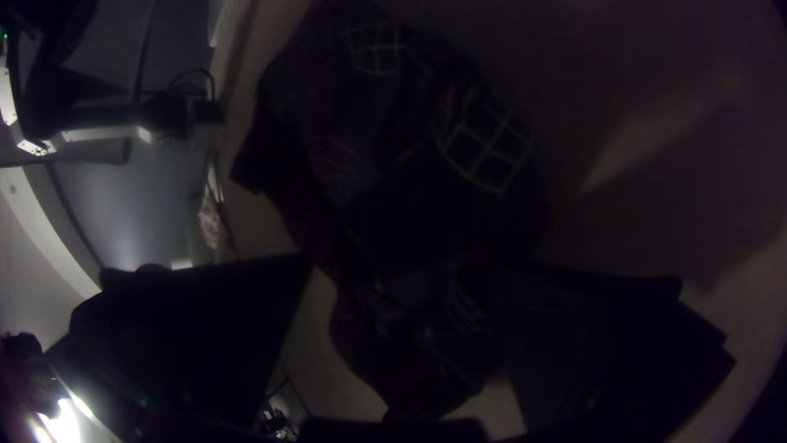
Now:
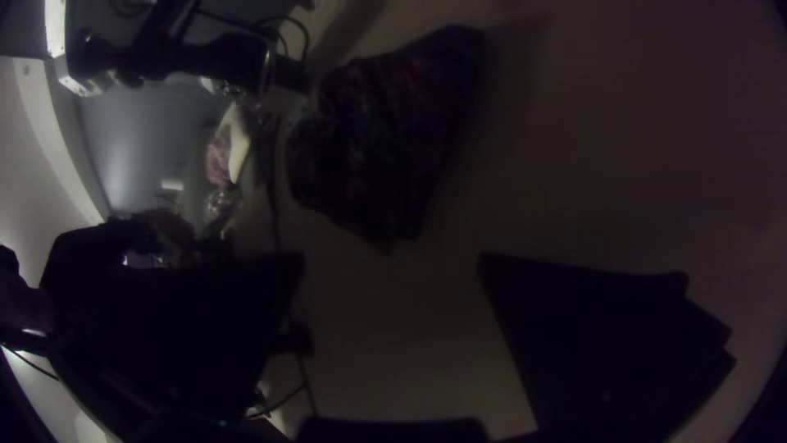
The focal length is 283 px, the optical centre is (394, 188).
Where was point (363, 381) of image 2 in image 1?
[304, 346]
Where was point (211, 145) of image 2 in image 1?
[202, 213]
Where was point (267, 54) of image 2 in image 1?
[188, 104]
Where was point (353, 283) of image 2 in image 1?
[269, 252]
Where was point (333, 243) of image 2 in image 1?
[254, 227]
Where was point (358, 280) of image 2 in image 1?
[270, 248]
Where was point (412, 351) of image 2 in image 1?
[310, 293]
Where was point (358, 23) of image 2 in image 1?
[239, 53]
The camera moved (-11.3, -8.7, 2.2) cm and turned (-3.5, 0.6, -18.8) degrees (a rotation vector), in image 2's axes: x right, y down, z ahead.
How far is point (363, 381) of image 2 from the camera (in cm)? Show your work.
Same point in image 1: (304, 346)
Lens distortion: too large to triangulate
Depth by eye ≈ 23.9 cm
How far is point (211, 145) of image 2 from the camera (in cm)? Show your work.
Same point in image 1: (202, 213)
Lens distortion: too large to triangulate
Depth by eye ≈ 177.1 cm
